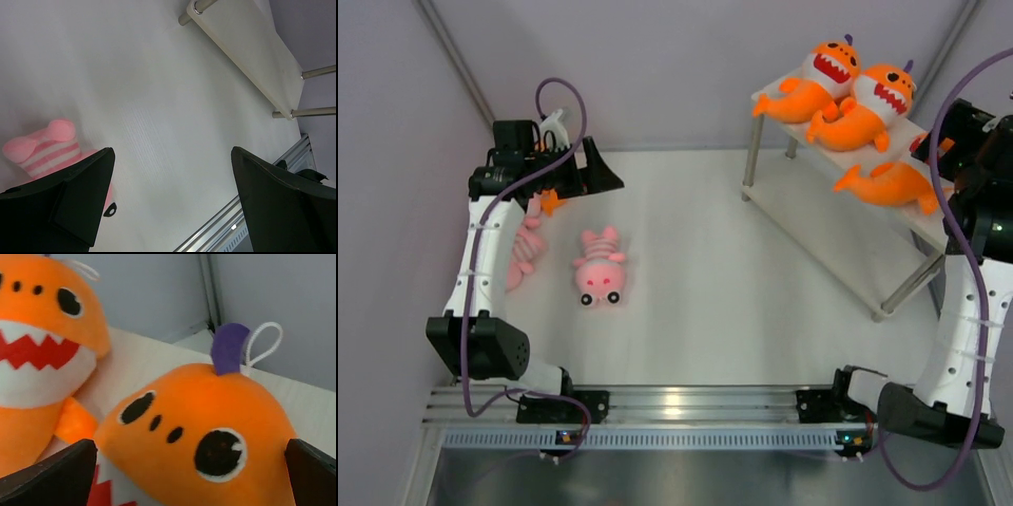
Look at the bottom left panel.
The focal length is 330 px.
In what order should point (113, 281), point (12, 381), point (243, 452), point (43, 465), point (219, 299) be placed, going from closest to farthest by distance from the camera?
point (43, 465) < point (243, 452) < point (12, 381) < point (113, 281) < point (219, 299)

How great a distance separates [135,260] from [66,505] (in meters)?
0.539

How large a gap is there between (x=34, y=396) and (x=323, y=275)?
0.318 metres

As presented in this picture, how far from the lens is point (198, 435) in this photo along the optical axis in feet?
0.453

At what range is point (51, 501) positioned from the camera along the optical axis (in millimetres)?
104

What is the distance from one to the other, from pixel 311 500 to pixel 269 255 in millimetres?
405

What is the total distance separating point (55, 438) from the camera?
0.847 ft

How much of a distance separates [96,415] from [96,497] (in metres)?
0.126

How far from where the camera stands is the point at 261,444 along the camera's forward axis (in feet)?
0.442

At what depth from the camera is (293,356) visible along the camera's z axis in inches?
19.87

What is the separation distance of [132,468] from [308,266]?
338mm

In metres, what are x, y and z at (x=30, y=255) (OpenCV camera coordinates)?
(-0.094, -0.086, 0.242)

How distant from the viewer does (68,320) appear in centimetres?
22.7

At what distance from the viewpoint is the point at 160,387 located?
0.160 meters

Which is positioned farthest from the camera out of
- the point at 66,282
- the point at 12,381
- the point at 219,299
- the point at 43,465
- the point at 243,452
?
the point at 219,299

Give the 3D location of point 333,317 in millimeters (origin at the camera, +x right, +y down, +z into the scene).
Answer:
(193, -73, 369)

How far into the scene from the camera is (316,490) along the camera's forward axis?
4.17 inches

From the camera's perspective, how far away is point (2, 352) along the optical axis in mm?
209

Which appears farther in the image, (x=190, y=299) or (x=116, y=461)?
(x=190, y=299)

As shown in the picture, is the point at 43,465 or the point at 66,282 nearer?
the point at 43,465

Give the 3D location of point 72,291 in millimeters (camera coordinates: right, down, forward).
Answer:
(-66, -61, 239)

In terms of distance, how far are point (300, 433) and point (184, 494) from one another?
0.125 m

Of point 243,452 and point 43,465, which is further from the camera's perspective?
point 243,452
